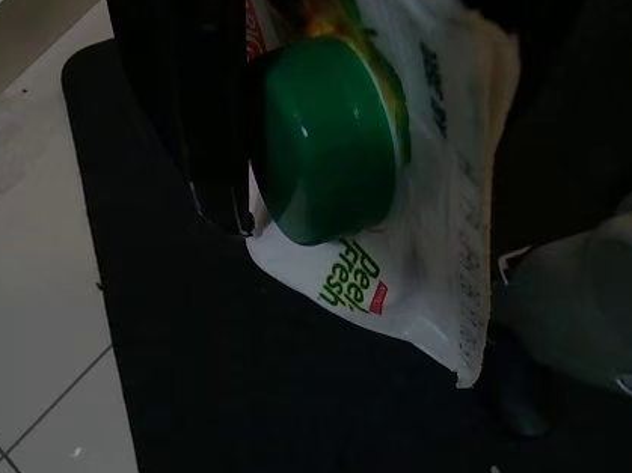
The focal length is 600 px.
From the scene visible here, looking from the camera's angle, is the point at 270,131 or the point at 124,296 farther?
the point at 124,296

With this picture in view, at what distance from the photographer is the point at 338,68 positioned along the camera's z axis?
0.239 feet

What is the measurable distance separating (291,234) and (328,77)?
0.023 m

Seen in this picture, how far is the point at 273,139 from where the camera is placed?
76 mm

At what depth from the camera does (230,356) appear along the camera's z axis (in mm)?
591

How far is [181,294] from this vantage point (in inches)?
24.52

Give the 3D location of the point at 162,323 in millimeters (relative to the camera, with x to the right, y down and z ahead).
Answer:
(-161, 90, 616)

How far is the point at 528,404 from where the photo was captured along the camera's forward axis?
53.5 centimetres

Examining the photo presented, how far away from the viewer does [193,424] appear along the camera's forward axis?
1.886 ft

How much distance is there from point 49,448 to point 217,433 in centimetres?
18.5

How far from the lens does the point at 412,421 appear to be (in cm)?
54.2

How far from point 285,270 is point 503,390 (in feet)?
1.536

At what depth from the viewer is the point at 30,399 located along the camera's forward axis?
60.6 centimetres

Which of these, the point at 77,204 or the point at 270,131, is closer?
the point at 270,131

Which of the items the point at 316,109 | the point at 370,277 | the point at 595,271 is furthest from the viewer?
the point at 595,271

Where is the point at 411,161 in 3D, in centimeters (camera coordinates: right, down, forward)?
(1.1, -0.9, 7.3)

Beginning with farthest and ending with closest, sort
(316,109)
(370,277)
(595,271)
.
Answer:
(595,271) > (370,277) > (316,109)

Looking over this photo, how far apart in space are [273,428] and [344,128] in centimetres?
52.6

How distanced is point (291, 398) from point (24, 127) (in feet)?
1.520

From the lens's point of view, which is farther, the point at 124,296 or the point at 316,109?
the point at 124,296

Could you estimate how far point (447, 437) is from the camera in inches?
21.05

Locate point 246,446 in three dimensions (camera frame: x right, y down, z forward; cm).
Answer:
(-6.6, 20.0, 55.8)

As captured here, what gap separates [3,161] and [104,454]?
0.368 metres
